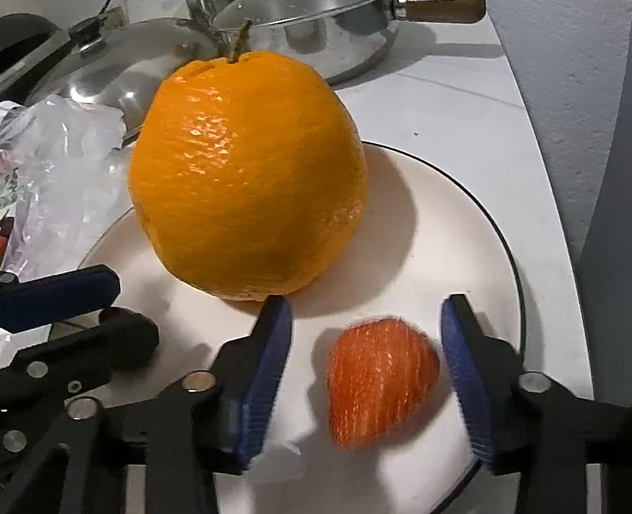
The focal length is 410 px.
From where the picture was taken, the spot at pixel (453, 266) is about 15 cm away.
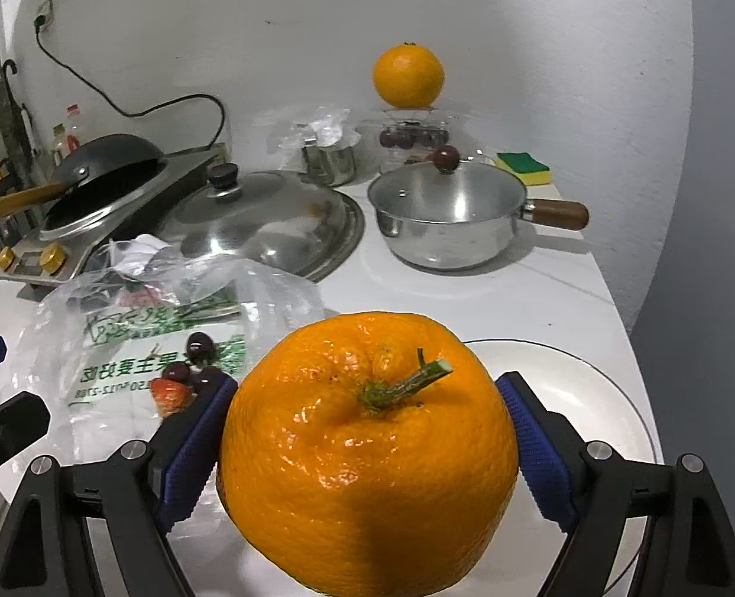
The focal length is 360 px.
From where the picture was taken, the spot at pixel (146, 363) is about 30 cm away.
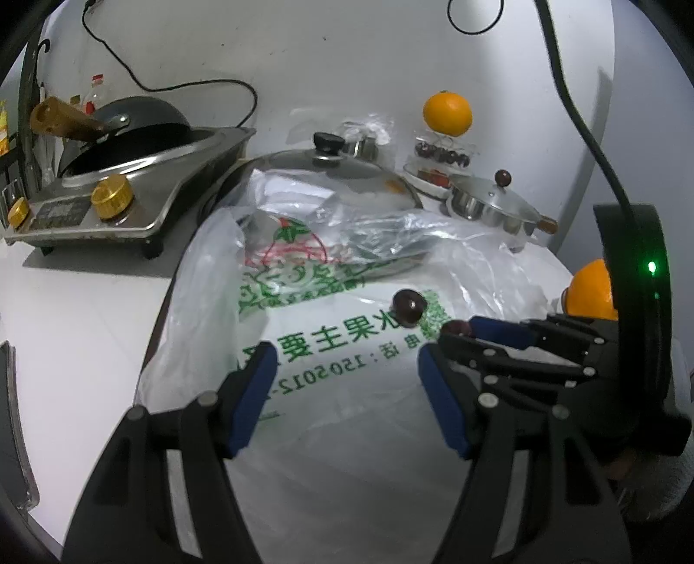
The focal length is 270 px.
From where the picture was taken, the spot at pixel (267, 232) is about 19 cm away.
